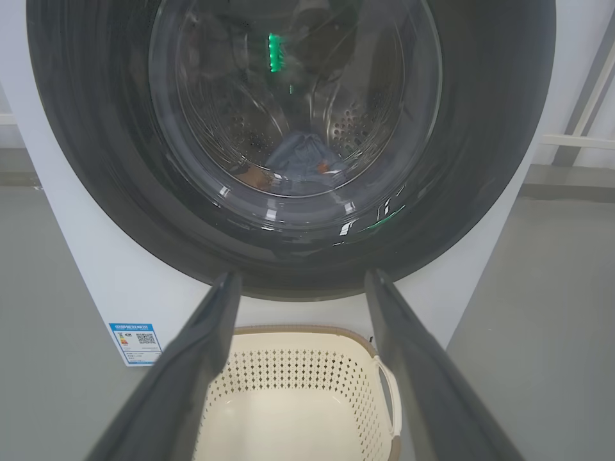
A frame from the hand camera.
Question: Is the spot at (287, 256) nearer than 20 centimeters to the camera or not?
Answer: no

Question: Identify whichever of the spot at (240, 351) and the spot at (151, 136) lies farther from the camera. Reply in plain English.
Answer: The spot at (240, 351) is deeper.

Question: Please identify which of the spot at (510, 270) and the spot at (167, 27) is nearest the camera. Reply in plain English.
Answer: Going with the spot at (167, 27).

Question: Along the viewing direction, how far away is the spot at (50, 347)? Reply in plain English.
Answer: The depth is 55 centimeters.

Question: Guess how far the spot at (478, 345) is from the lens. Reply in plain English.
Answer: 60 centimeters.

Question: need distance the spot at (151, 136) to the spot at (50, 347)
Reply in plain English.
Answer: About 49 centimeters.

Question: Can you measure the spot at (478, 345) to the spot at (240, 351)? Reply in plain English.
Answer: Roughly 45 centimeters.

